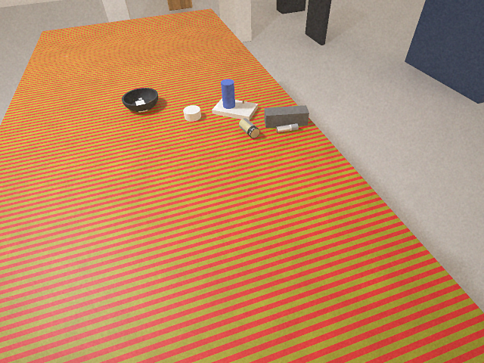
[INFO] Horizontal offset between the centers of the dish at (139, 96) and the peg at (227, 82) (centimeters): 23
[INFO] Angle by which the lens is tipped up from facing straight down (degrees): 45
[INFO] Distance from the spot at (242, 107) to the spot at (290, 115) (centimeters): 13
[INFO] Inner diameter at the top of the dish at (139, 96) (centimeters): 8
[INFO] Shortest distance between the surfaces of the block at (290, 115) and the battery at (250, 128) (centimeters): 3
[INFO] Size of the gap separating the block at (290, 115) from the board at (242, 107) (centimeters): 3
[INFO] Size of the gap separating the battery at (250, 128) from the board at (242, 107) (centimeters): 2
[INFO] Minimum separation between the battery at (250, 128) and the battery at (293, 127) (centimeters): 4
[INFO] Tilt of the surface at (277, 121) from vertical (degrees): 0
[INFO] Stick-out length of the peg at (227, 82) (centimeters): 6
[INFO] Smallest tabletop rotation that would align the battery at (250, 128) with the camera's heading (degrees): 29
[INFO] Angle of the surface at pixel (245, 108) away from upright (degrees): 90
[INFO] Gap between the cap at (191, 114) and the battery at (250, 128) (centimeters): 11
